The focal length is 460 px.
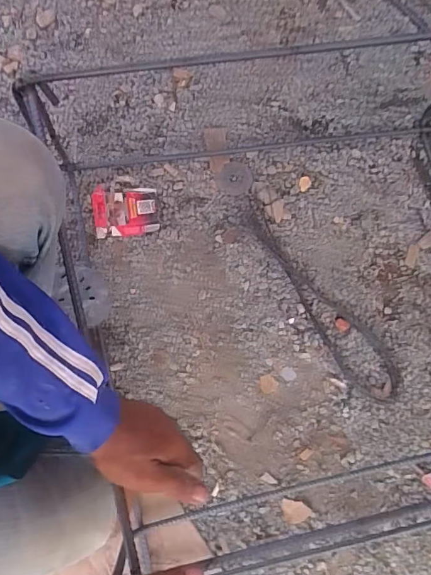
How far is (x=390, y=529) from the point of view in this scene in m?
0.74

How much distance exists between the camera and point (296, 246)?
2.709 ft

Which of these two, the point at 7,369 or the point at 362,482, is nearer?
the point at 7,369

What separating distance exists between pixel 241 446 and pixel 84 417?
0.43 m

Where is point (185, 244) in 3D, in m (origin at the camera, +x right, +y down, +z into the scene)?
(-0.054, -0.075, 0.798)

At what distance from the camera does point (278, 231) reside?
821mm

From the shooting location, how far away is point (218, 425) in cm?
75.2

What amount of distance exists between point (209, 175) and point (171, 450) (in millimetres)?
532

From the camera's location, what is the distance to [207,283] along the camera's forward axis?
2.592 ft

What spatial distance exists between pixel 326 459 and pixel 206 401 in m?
0.22

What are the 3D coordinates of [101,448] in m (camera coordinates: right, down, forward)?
(-0.099, 0.139, 0.389)

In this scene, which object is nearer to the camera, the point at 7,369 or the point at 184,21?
the point at 7,369

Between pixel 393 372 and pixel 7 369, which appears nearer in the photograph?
pixel 7 369

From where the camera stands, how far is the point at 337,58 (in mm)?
902

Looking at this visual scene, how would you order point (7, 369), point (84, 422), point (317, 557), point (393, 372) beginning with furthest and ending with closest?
1. point (393, 372)
2. point (317, 557)
3. point (84, 422)
4. point (7, 369)

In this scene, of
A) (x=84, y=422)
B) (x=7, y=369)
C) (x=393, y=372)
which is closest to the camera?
(x=7, y=369)

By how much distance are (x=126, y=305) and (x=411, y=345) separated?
1.630 ft

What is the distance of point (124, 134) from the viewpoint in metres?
0.80

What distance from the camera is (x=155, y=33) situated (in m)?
0.85

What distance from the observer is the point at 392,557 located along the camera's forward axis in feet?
2.48

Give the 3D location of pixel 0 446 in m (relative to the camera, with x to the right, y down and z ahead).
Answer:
(-0.242, 0.179, 0.498)

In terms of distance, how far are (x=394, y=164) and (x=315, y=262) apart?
0.24 m

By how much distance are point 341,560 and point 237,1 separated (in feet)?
3.34
